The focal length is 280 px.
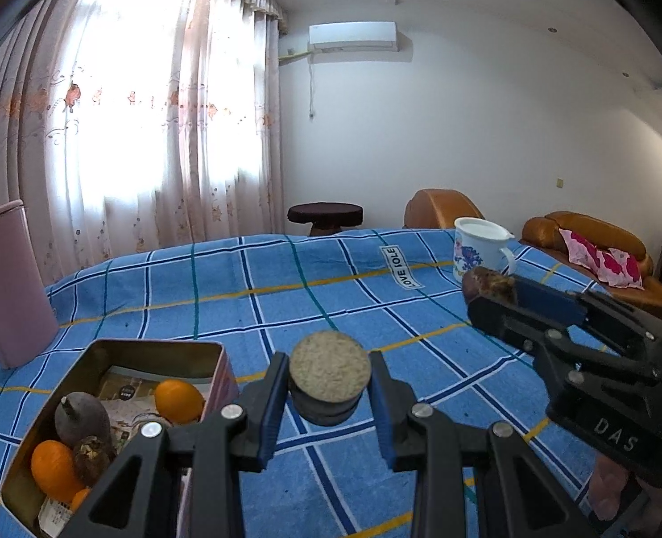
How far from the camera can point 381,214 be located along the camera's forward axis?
8.236ft

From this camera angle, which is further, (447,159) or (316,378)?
(447,159)

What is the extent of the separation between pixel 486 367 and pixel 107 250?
1.274m

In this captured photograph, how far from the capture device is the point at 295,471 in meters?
0.140

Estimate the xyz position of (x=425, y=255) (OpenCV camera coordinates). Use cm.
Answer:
(16.6, -2.5, 45.7)

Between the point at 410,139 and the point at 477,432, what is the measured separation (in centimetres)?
258.8

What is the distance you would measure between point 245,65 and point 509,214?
106.15 inches

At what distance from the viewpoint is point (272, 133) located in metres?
2.171

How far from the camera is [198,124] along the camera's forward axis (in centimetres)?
126.9

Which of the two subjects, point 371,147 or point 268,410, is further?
point 371,147

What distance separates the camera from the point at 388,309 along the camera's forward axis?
0.337 m

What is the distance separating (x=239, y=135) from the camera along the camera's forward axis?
5.918 ft

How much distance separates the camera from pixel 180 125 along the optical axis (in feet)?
3.599

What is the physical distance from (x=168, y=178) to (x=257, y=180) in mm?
974

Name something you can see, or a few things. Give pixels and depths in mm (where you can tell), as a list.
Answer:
- open tin box (165,348): 195 mm
- sofa (601,233)

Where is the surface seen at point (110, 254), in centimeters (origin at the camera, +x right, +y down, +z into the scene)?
(-93.3, -8.6, 88.2)

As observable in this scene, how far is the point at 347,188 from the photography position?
8.170 feet
